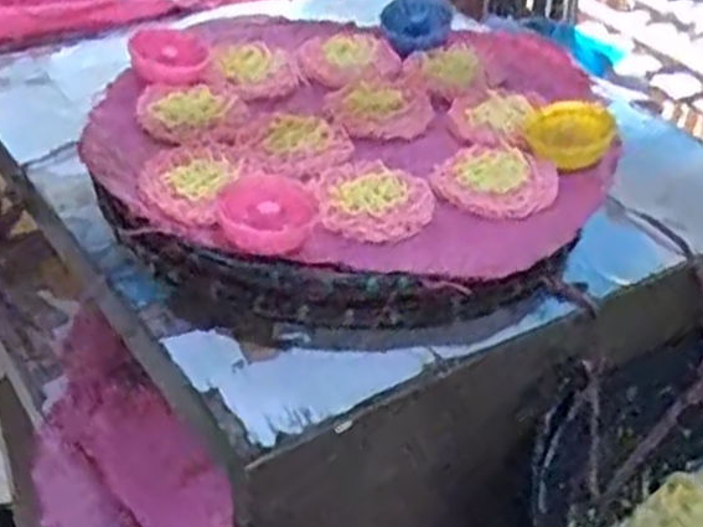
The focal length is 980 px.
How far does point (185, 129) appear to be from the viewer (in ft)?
2.195

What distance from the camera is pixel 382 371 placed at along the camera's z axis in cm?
59.1

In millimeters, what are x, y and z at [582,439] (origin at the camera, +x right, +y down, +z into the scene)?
(158, 120, 674)

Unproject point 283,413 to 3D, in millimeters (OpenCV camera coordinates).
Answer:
(-39, 86, 567)

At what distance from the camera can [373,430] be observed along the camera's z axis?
1.938 feet

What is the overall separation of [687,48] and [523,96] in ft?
2.296

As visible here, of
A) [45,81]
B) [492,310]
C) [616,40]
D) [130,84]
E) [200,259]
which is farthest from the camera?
[616,40]

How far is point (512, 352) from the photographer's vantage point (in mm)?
623

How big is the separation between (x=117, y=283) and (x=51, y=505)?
0.876 feet

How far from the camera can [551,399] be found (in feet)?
2.162

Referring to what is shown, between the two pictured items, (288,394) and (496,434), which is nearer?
(288,394)

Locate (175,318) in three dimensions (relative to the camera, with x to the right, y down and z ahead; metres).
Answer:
(-0.110, 0.034, 0.617)

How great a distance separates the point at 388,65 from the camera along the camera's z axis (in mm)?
774

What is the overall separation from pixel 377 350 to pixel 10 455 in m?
0.808

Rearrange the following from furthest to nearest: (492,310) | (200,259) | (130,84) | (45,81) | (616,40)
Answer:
(616,40)
(45,81)
(130,84)
(492,310)
(200,259)

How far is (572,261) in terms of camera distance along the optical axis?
70.1 centimetres

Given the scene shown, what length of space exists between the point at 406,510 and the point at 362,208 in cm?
21.0

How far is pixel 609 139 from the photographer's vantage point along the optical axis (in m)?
0.669

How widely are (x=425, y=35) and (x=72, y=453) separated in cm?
46.8

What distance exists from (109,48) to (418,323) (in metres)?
0.467

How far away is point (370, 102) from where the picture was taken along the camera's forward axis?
0.720 meters

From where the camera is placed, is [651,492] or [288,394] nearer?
[288,394]
